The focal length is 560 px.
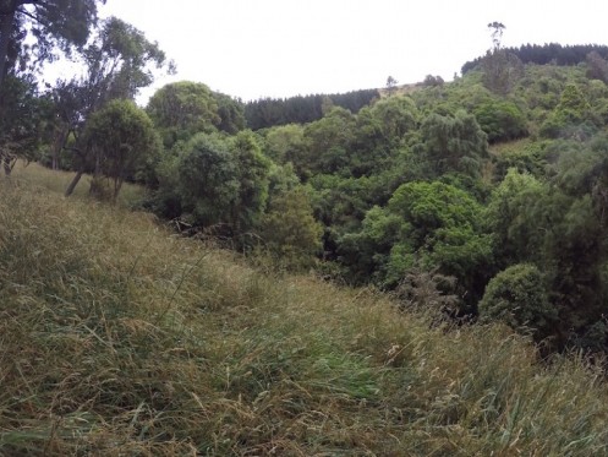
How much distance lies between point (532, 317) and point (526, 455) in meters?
12.5

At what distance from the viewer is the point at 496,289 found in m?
14.8

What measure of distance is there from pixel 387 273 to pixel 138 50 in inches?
502

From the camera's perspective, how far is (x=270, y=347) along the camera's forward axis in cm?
262

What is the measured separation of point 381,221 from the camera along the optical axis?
24775mm

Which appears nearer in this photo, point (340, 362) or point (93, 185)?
point (340, 362)

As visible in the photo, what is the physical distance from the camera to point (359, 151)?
36387 mm

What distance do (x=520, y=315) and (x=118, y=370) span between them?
12.9 m

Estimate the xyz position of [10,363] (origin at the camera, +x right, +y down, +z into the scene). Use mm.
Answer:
(-1093, 502, 2114)

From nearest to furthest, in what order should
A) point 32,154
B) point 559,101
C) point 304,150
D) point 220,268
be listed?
point 220,268, point 32,154, point 304,150, point 559,101

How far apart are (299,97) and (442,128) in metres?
33.8

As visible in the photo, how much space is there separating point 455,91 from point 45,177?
50747 millimetres

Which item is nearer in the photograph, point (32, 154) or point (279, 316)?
point (279, 316)

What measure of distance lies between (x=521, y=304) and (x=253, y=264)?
35.7ft

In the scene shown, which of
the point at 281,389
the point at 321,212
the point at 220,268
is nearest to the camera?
the point at 281,389

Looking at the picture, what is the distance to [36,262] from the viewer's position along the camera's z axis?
3076mm

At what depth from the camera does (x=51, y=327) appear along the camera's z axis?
96.7 inches

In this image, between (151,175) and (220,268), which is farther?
(151,175)

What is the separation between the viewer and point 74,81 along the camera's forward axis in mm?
21051

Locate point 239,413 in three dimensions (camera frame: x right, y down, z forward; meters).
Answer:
(-0.24, 0.69, 2.08)

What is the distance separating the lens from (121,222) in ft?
16.9

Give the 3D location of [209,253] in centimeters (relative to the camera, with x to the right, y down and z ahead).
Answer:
(-73, 19, 436)

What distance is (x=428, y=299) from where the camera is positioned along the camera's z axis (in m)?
5.36
